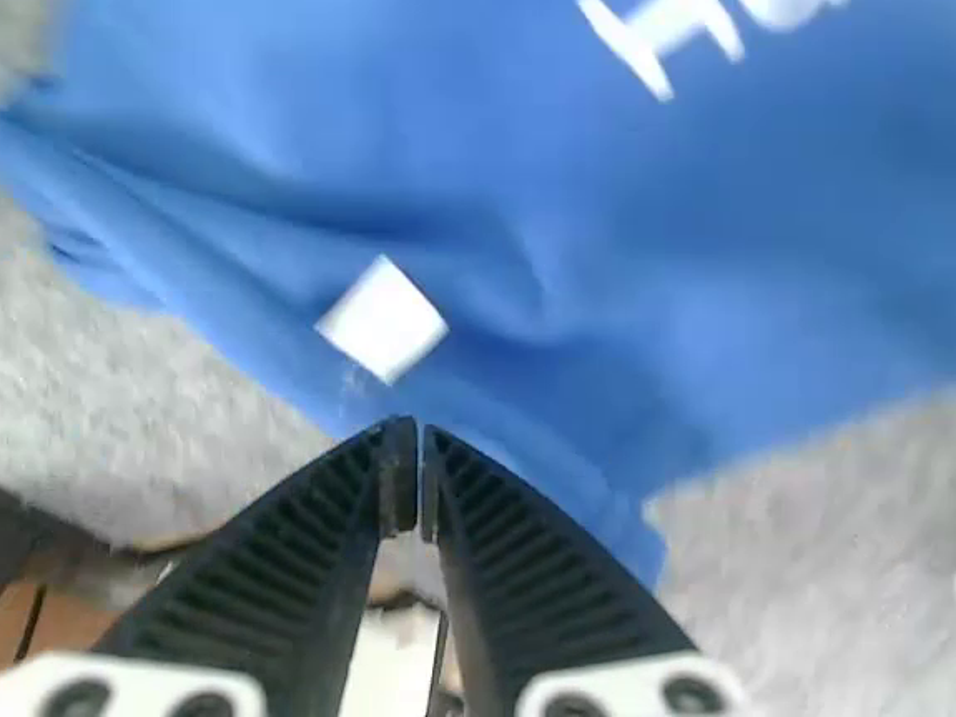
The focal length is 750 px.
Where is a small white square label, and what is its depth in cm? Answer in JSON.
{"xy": [383, 320], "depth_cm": 18.4}
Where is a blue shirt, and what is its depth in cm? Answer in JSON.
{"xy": [502, 168], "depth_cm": 16.3}
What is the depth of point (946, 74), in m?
0.144
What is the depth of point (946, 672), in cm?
26.5
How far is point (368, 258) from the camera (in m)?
0.177
